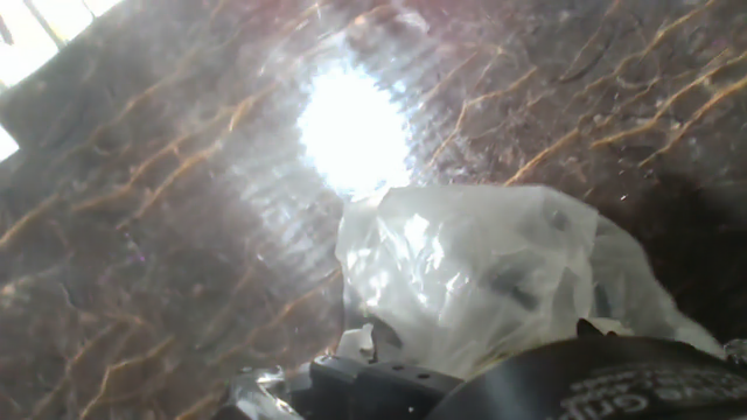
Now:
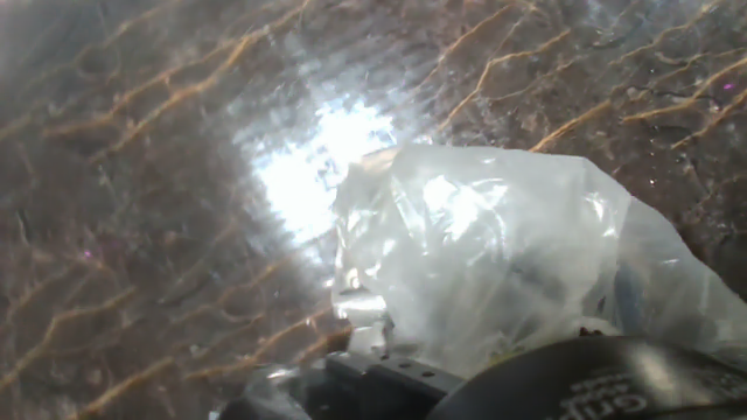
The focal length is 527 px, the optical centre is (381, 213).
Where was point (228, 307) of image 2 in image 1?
[255, 345]
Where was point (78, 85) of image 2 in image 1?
[97, 162]
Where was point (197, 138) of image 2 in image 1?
[210, 199]
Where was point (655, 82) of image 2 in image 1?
[619, 107]
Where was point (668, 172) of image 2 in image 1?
[637, 187]
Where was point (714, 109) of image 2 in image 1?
[676, 126]
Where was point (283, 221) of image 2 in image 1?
[294, 265]
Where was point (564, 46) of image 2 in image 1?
[532, 83]
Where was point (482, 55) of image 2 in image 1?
[458, 98]
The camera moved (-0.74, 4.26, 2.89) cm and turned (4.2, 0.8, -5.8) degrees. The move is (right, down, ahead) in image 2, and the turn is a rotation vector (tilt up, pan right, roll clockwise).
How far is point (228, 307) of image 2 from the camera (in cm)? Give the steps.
Match in image 1: (255, 345)
Lens distortion: small
With the camera's turn undone = (255, 345) rotated by (-4.2, -0.8, 5.8) degrees = (230, 373)
Disparity in y = 373 - 307 = 66 px
Pixels from centre = 373 - 213 = 160 px
Depth = (focal length × move down - pixels from centre × move ahead) / disparity = (527 × 4.26 - 160 × 2.89) / 66 = (2245.02 - 462.4) / 66 = 1782.62 / 66 = 27.0 cm
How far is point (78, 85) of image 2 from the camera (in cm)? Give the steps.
Match in image 1: (97, 162)
Lens distortion: small
With the camera's turn undone = (97, 162) rotated by (-4.2, -0.8, 5.8) degrees = (94, 172)
Disparity in y = 172 - 85 = 87 px
Pixels from centre = 172 - 213 = -41 px
Depth = (focal length × move down - pixels from centre × move ahead) / disparity = (527 × 4.26 - (-41) × 2.89) / 87 = (2245.02 - (-118.49)) / 87 = 2363.51 / 87 = 27.2 cm
